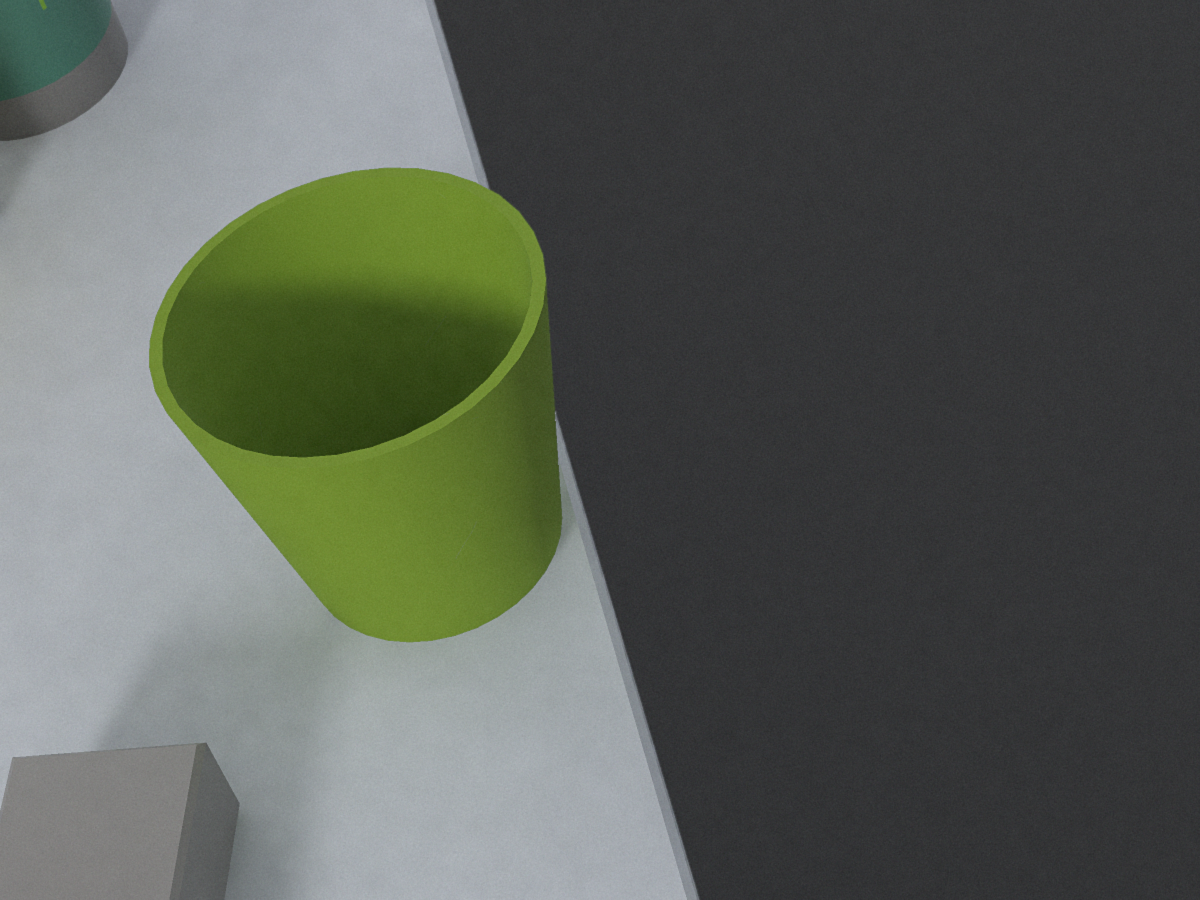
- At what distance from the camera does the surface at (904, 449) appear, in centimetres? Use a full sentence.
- The surface at (904, 449) lies at roughly 152.2 cm from the camera.
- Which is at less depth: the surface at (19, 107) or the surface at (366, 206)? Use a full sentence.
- Comparing the surface at (19, 107) and the surface at (366, 206), the smaller distance from the camera belongs to the surface at (366, 206).
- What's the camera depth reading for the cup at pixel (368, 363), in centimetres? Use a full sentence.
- The cup at pixel (368, 363) is at a depth of 64.2 cm.
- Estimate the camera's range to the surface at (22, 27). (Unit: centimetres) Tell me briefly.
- The surface at (22, 27) is at a depth of 74.6 cm.
